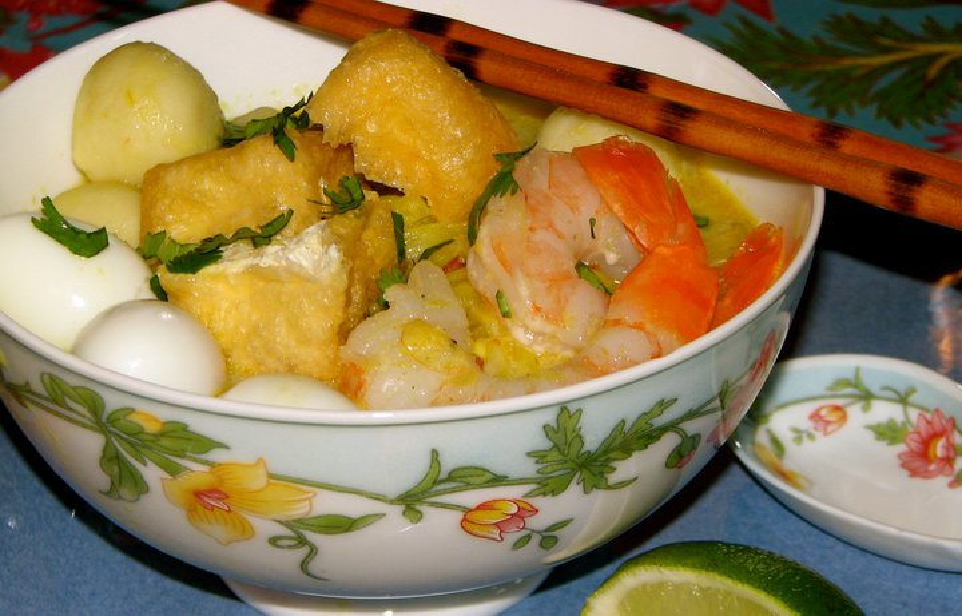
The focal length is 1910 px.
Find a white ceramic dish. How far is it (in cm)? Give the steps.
Position in the image: (865, 452)
Edge pixels: (766, 385), (961, 521)
Span in pixels = √((961 - 766)² + (521 - 385)²) = 238 px
Actual span ≈ 5.0 cm
Distance from the camera = focal length × actual span / span in pixels = 1910 × 5.0 / 238 = 40.1 cm
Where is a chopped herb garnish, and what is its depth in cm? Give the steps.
Position in the image: (206, 246)
Edge pixels: (144, 258), (289, 221)
Span in pixels = √((289 - 144)² + (258 - 221)²) = 150 px
Actual span ≈ 2.7 cm
Distance from the camera = focal length × actual span / span in pixels = 1910 × 2.7 / 150 = 34.4 cm
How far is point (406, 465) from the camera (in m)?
0.300
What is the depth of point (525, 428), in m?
0.300
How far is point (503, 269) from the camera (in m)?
0.340
